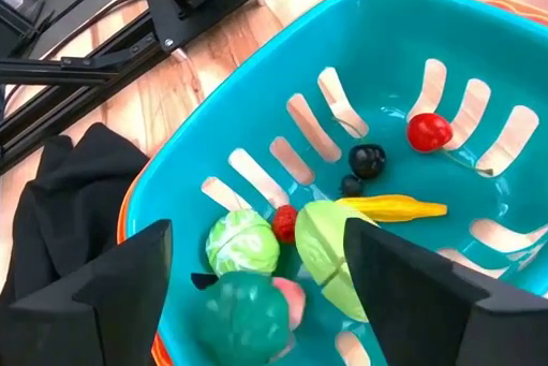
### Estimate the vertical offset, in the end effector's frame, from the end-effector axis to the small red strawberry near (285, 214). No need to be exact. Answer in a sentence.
The up/down offset of the small red strawberry near (285, 214) from the tool axis, in the gripper's frame, is 6 centimetres down.

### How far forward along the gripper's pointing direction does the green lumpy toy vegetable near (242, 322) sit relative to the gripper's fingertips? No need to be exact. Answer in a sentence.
Along the gripper's pointing direction, the green lumpy toy vegetable near (242, 322) lies ahead of the fingertips by 5 centimetres.

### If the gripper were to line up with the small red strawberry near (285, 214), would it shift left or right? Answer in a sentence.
Relative to the gripper, the small red strawberry near (285, 214) is on the right.

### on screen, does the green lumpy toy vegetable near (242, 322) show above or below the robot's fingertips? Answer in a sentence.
In the shot, the green lumpy toy vegetable near (242, 322) is below the robot's fingertips.

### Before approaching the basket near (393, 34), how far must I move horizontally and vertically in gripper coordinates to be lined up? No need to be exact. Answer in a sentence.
To center the basket near (393, 34) on the tool axis, the gripper moves 9 centimetres to the right and 6 centimetres up.

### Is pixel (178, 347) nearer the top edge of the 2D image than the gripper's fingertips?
No.

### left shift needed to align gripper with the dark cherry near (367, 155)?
no

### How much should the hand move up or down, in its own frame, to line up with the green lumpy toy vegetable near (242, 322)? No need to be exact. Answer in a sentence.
The up/down offset of the green lumpy toy vegetable near (242, 322) from the tool axis, in the end effector's frame, is 8 centimetres down.

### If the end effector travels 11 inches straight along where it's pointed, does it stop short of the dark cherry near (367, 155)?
no

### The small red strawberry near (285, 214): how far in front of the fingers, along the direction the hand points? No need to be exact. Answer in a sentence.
Moving straight along its axis, the tool tip reaches the level of the small red strawberry near (285, 214) after 13 centimetres.

